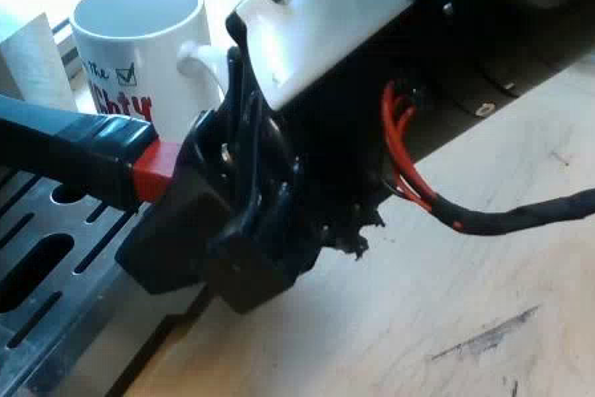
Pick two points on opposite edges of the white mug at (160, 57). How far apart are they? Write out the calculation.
Actual span ≈ 7.7 cm
Edges: (89, 81), (209, 41)
Span in the image = √((209 - 89)² + (81 - 41)²) = 126 px
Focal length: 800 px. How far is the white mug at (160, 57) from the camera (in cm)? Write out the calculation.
Depth = focal length × actual span / span in the image = 800 × 7.7 / 126 = 48.9 cm
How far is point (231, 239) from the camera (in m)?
0.196
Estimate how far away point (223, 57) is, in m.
0.469
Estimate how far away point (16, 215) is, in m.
0.412
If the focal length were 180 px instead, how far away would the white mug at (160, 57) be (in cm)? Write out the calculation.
Depth = focal length × actual span / span in the image = 180 × 7.7 / 126 = 11.0 cm
